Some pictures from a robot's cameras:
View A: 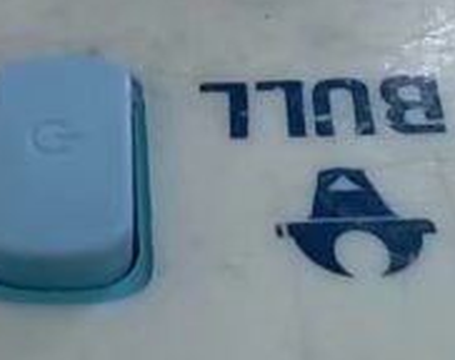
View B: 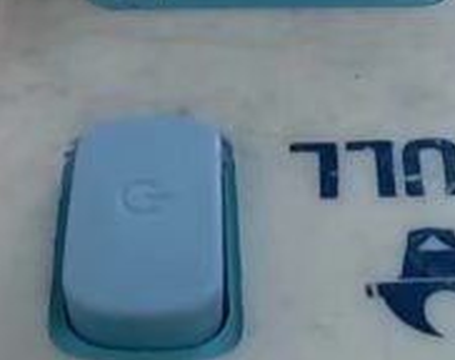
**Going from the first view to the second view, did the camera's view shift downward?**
No

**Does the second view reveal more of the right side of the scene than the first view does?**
No

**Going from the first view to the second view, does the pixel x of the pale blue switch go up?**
Yes

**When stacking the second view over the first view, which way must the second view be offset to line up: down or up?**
Up

